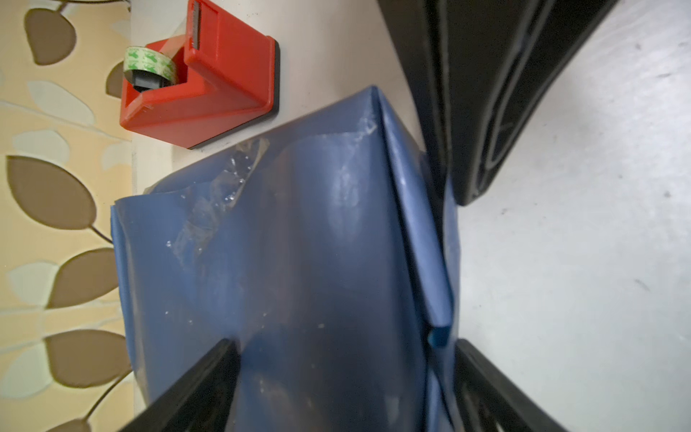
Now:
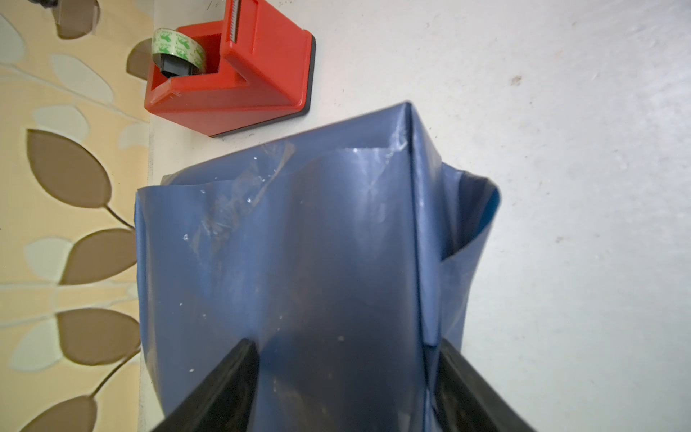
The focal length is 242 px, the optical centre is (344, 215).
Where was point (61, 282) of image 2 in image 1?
[47, 306]
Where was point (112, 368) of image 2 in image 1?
[105, 389]
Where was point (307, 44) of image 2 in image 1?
[271, 49]
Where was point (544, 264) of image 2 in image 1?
[493, 235]
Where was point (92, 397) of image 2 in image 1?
[85, 420]
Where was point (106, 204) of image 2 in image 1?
[91, 225]
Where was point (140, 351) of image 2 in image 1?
[132, 368]
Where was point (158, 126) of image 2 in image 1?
[139, 144]
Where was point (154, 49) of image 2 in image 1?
[125, 66]
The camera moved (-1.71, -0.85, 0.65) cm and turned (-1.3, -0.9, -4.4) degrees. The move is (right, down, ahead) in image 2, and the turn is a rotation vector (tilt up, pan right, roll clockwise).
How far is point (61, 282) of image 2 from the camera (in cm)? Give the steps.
In image 1: (47, 306)
Lens distortion: small
With the camera's turn undone = (47, 306) rotated by (1.3, 0.9, 4.4) degrees = (53, 276)
Parallax in x = 53 - 61 = -8 px, too small to triangulate
Estimated depth ~ 31.8 cm
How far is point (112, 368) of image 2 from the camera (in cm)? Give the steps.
In image 1: (105, 389)
Lens distortion: small, but non-square pixels can throw off triangulation
Estimated depth ~ 33.7 cm
